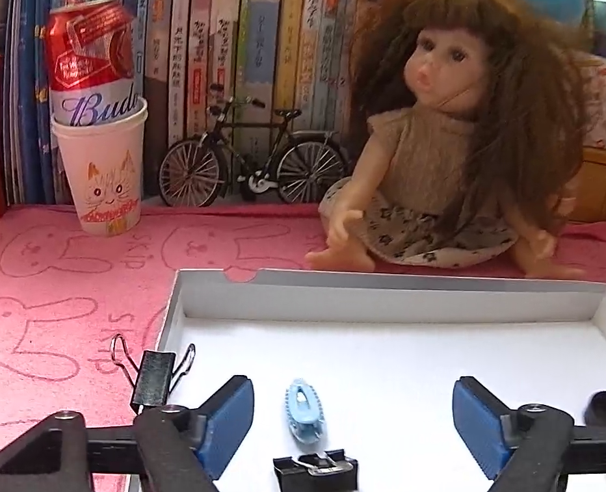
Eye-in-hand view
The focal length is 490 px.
> which is deeper the point at column 23, row 487 or the doll at column 445, row 132
doll at column 445, row 132
> How far is the point at column 149, row 36 from me, looking through this camera in metres? Digits only.
0.39
> what is distance of the point at column 59, row 124 to the camera
Measure in metres. Digits only.
0.32
